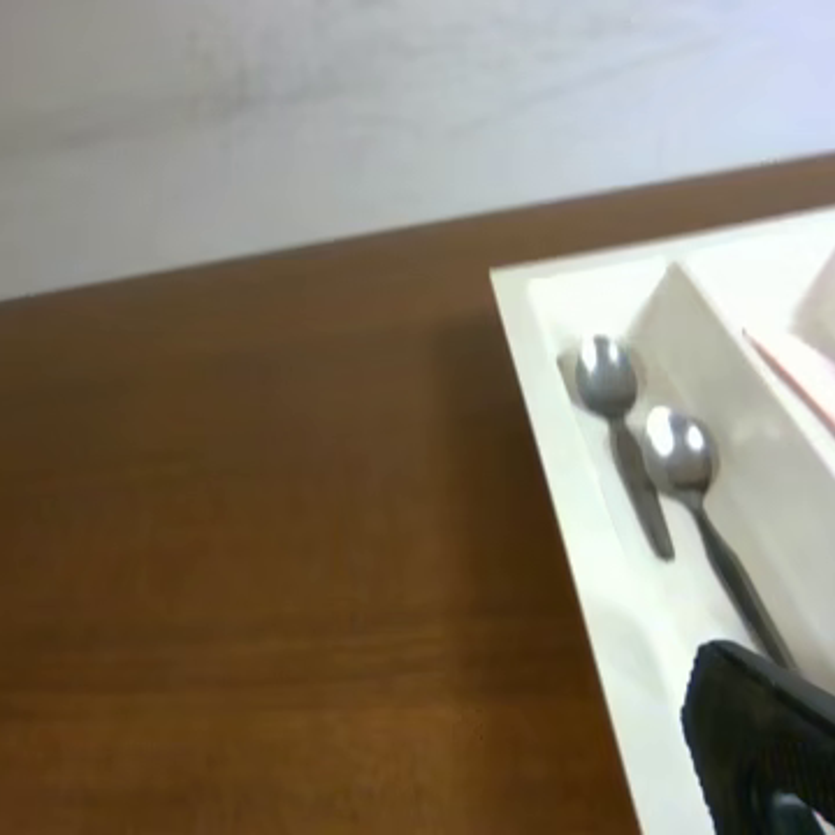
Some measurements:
Estimate the left/right move needed to align the gripper with the spoon at (676,439).
15 cm to the right.
Tell me whether the metal utensil at (604,367) is left or right of the end effector.
Right.
How much does the wrist need to advance for the fingertips to be even with the metal utensil at (604,367)?
Around 27 cm.
How far must the jaws travel forward to reach the level of the spoon at (676,439)?
Around 22 cm.
